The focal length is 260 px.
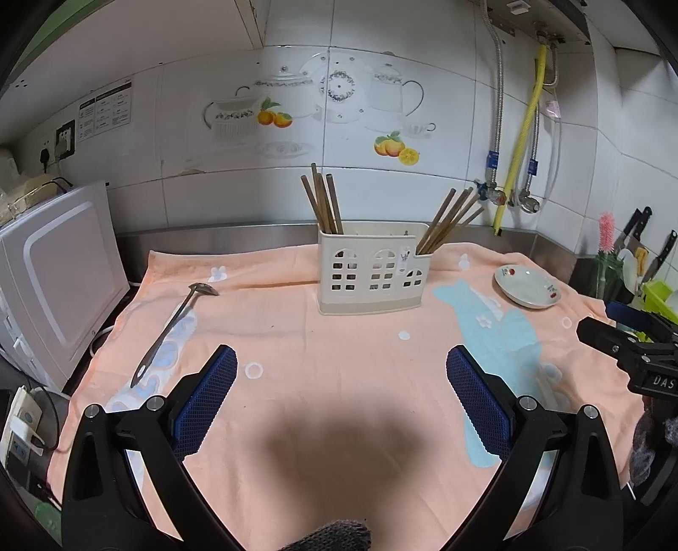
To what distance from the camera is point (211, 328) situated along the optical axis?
14.33 inches

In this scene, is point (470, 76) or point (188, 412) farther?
point (470, 76)

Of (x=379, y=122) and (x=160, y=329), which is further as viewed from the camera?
(x=379, y=122)

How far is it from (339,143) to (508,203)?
46.5 cm

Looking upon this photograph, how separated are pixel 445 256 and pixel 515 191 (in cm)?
27.0

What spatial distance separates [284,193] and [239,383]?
350mm

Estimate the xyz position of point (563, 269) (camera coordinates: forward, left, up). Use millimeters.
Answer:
(527, -612, 11)

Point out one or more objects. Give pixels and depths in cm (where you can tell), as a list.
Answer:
- white appliance (51, 276)
- metal spoon (156, 345): 30.9 cm
- white flowered dish (528, 286): 53.2 cm
- cream utensil holder (371, 274): 41.0 cm

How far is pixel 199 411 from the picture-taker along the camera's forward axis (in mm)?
67

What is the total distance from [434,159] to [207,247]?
504 mm

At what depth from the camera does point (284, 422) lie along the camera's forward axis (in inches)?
9.98

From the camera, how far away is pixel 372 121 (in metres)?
0.439

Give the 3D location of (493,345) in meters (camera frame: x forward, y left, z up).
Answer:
(0.376, -0.258, -0.121)

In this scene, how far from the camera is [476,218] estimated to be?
583 mm

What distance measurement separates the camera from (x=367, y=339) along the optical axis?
0.388m

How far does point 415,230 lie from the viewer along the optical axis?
456mm

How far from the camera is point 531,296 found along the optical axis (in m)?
0.499

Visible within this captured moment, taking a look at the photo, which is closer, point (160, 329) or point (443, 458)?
point (443, 458)
